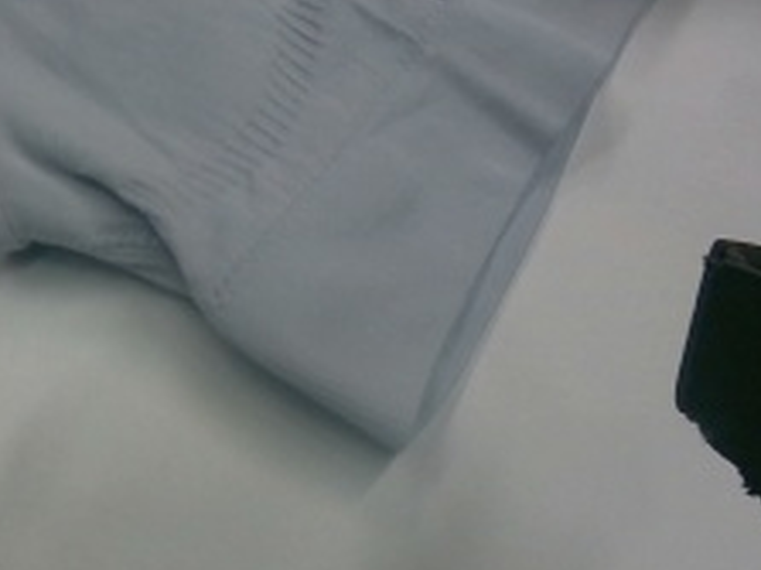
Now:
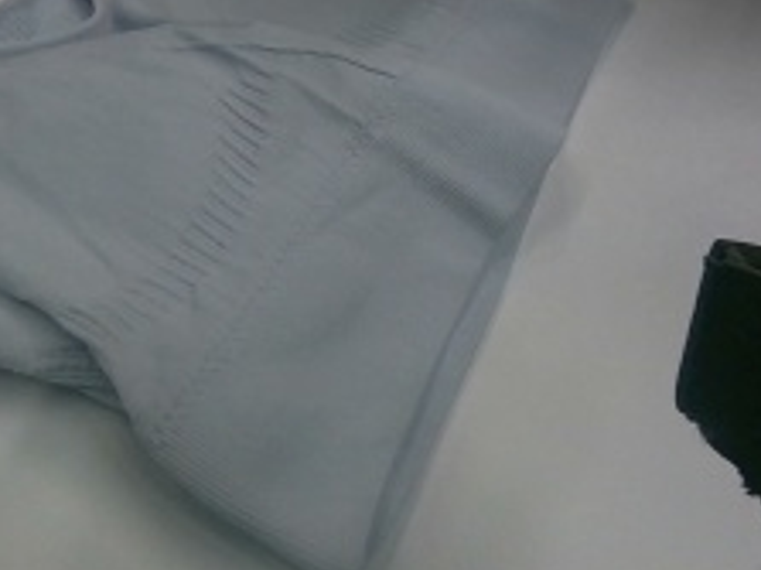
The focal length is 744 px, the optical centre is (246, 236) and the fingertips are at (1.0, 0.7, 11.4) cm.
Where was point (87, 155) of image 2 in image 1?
[147, 57]
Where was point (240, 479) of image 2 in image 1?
[296, 339]
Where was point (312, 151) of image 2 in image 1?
[365, 64]
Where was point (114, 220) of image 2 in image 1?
[172, 114]
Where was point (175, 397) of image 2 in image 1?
[234, 264]
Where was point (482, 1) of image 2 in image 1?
out of view
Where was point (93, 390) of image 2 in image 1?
[150, 271]
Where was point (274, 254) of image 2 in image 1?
[328, 151]
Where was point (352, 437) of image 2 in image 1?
[405, 315]
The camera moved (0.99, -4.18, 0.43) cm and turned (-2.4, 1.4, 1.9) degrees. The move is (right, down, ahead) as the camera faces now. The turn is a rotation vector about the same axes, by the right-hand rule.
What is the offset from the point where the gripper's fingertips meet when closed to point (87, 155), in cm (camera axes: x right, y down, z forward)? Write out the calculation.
Match in image 1: (147, 57)
Lens distortion: small
Corrected for the turn = (147, 57) rotated by (2.4, -1.4, -1.9) degrees = (121, 27)
Parallax in y = 27 - 155 = -128 px
Pixels from centre = 27 - 236 = -209 px
Depth = (focal length × move down - pixels from centre × move ahead) / parallax = (744 × (-4.18) - (-209) × 0.43) / (-128) = (-3109.92 - (-89.87)) / (-128) = -3020.05 / (-128) = 23.6 cm
Right of the camera = (x - centre x) × depth / focal length = (87 - 246) × 23.6 / 744 = -5.0 cm
Down from the camera = (y - centre y) × depth / focal length = (155 - 236) × 23.6 / 744 = -2.6 cm
From the fingertips = (right, down, depth) - fingertips = (-5.0, -2.6, 23.6) - (1.0, 0.7, 11.4) = (-6.0, -3.3, 12.2) cm
Would closing now pinch that exact spot? no
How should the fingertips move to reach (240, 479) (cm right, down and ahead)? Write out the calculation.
Match in image 1: (296, 339)
Lens distortion: small
Corrected for the turn = (296, 339) rotated by (2.4, -1.4, -1.9) degrees = (280, 306)
Parallax in y = 306 - 479 = -173 px
Pixels from centre = 306 - 236 = 70 px
Depth = (focal length × move down - pixels from centre × move ahead) / parallax = (744 × (-4.18) - 70 × 0.43) / (-173) = (-3109.92 - 30.1) / (-173) = -3140.02 / (-173) = 18.2 cm
Right of the camera = (x - centre x) × depth / focal length = (240 - 246) × 18.2 / 744 = -0.1 cm
Down from the camera = (y - centre y) × depth / focal length = (479 - 236) × 18.2 / 744 = 5.9 cm
From the fingertips = (right, down, depth) - fingertips = (-0.1, 5.9, 18.2) - (1.0, 0.7, 11.4) = (-1.1, 5.2, 6.8) cm
Would closing now pinch that exact spot? no
